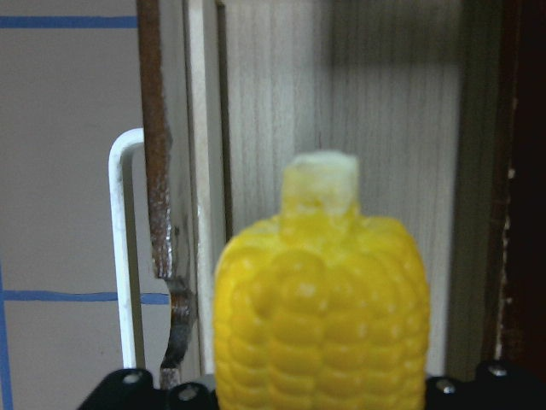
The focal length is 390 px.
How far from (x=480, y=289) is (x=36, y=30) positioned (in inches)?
15.05

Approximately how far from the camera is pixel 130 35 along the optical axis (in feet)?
1.09

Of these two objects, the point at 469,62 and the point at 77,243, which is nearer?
the point at 469,62

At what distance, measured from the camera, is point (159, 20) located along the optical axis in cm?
11.7

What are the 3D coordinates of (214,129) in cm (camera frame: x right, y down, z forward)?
(-2.2, -2.7, 14.2)

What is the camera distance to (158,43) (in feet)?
0.39

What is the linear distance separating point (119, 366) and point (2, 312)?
0.12 meters

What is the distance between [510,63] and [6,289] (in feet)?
1.38

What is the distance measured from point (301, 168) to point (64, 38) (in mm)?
317

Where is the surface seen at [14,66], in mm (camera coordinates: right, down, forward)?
(-225, -118, 337)

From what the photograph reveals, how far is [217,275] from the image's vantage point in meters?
0.11

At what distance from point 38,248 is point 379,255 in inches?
13.88

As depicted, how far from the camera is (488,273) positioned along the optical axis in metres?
0.16

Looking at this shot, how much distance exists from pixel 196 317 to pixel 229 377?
0.05 meters

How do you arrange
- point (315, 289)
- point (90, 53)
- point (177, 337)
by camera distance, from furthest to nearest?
point (90, 53) > point (177, 337) > point (315, 289)

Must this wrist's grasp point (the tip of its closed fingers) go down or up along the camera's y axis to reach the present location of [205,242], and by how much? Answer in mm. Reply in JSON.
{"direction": "up", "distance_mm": 45}

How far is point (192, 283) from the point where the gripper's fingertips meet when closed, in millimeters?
56

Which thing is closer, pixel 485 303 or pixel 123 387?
pixel 123 387

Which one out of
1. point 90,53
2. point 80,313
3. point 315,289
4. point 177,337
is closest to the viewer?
point 315,289

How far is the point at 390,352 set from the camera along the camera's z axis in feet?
0.30

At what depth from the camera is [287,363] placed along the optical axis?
92mm

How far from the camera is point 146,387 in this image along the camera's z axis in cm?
11.0

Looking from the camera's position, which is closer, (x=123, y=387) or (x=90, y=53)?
(x=123, y=387)

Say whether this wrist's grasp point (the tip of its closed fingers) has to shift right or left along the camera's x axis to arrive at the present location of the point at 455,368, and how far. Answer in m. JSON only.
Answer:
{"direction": "right", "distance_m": 0.064}

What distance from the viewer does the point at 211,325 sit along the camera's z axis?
0.14 metres

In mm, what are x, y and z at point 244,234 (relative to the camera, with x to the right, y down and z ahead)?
(-9, 9, 114)

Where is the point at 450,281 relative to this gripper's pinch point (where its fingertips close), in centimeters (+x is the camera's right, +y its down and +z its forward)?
(6.0, -2.7, 0.1)
